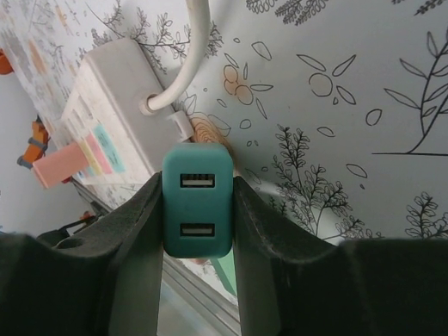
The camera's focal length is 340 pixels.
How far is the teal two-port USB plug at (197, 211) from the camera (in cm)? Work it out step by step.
True size ≈ 4.1 cm
Endpoints: (197, 144), (197, 257)
Size in the image = 257 - 144 = 113 px
Distance = focal length · true size / size in the image = 340 · 4.1 / 113 = 12.3 cm
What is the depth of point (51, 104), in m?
0.544
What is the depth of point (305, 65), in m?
0.102
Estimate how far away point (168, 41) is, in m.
0.159
